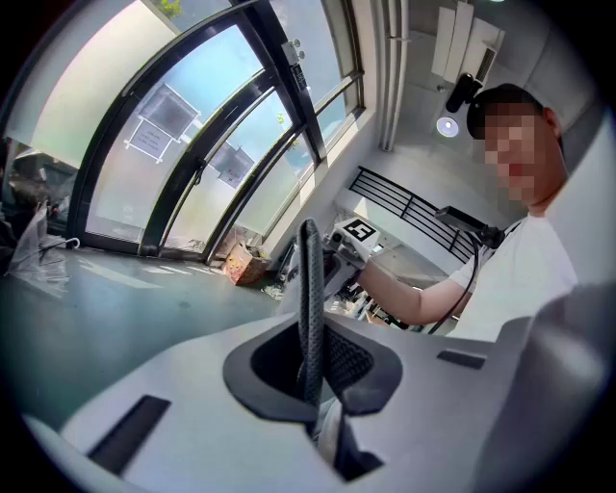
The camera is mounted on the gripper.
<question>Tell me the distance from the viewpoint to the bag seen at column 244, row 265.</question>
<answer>172 cm</answer>
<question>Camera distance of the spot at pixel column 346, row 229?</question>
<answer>30 cm</answer>
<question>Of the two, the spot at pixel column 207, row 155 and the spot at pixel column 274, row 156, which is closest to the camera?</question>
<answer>the spot at pixel column 207, row 155</answer>
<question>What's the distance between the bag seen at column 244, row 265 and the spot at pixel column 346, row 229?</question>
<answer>167 cm</answer>
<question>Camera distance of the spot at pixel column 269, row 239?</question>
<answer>255 cm</answer>
